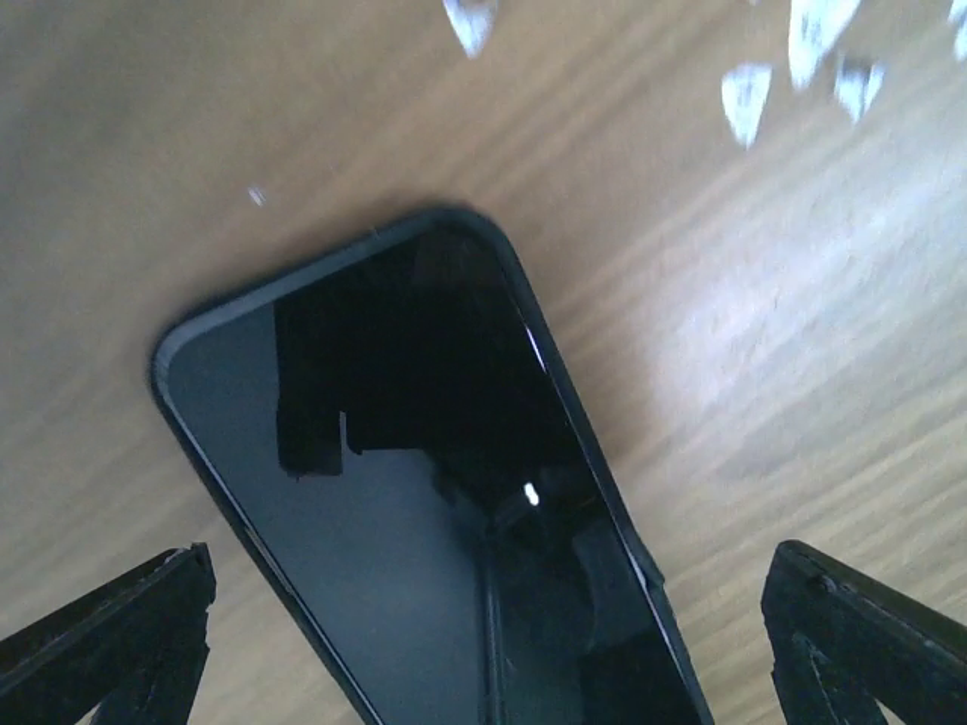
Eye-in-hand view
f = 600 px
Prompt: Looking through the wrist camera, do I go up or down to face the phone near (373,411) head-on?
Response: Up.

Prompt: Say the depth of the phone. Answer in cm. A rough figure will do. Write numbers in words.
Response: Twelve centimetres.

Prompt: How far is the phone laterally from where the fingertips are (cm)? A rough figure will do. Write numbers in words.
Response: Left: two centimetres.

